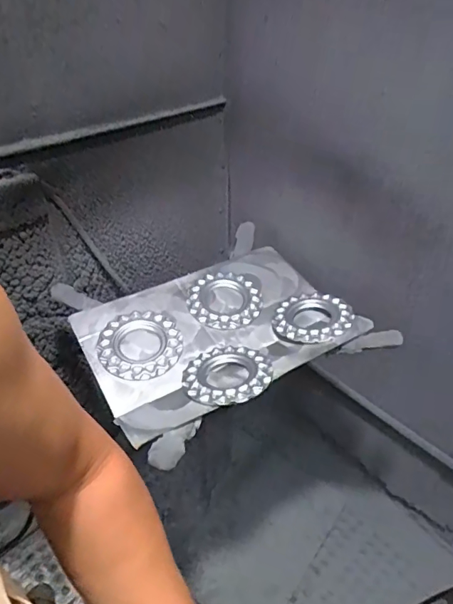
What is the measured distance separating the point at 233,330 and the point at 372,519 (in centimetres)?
87.7

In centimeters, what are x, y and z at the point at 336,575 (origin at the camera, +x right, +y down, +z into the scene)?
(31.5, 78.3, 131.2)

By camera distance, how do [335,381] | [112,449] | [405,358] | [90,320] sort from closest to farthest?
[112,449] < [90,320] < [405,358] < [335,381]

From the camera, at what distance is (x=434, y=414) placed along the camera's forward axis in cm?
122.1

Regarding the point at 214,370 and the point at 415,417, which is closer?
the point at 214,370

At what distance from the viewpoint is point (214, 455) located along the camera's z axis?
1.51m

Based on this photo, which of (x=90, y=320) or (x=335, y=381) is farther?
(x=335, y=381)

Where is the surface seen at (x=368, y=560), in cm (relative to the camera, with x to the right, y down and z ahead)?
(41.3, 75.2, 133.0)

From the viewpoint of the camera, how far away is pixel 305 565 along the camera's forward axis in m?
1.34

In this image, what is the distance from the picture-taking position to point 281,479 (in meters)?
1.53

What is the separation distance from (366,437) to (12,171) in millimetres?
1266

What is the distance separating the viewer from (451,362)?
1165 millimetres

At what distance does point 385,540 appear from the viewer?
1371mm

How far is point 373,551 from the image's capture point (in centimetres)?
134.1

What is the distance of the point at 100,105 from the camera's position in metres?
1.02

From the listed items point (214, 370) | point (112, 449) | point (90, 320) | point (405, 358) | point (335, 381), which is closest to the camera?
point (112, 449)

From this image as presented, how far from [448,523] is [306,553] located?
42.0 cm

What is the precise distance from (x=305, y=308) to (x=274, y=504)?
764mm

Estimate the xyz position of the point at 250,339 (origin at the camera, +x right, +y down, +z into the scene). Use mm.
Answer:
(51, 80, 976)

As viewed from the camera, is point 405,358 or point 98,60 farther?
point 405,358

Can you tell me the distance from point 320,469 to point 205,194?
39.74 inches

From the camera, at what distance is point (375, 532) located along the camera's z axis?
1394 millimetres

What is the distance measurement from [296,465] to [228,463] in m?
0.24
